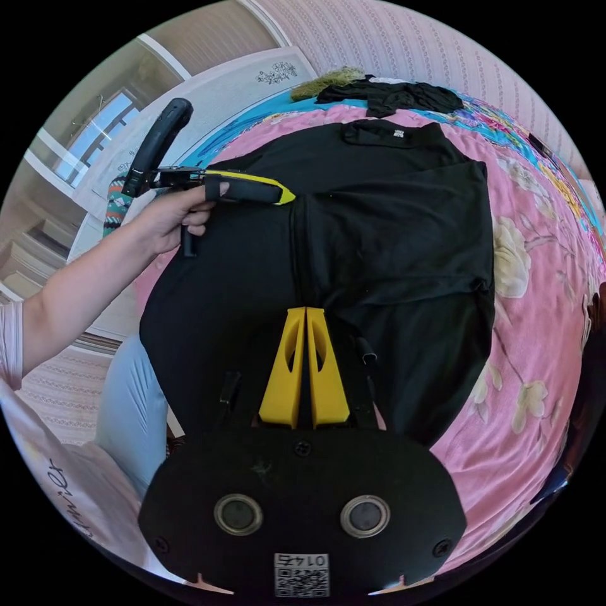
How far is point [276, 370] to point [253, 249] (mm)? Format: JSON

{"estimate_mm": 163}

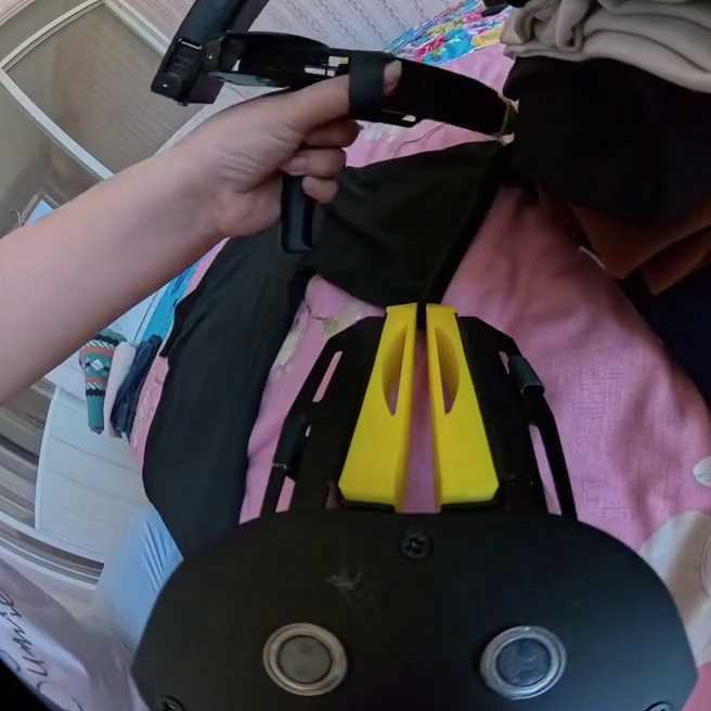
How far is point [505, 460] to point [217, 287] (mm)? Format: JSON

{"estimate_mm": 652}

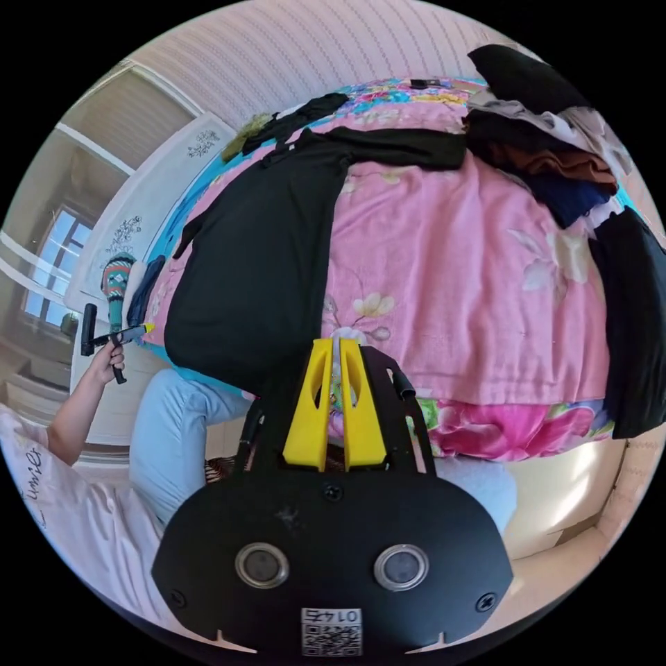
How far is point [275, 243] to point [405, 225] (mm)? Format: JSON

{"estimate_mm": 175}

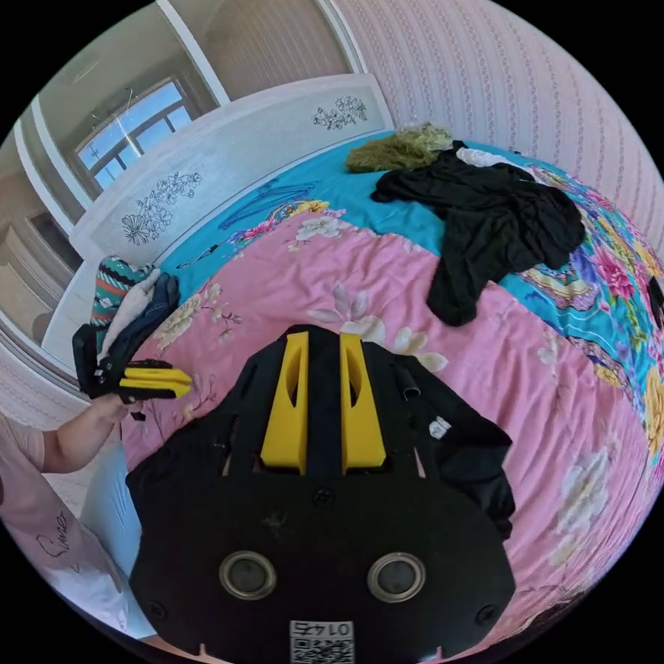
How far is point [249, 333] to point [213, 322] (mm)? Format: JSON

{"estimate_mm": 120}

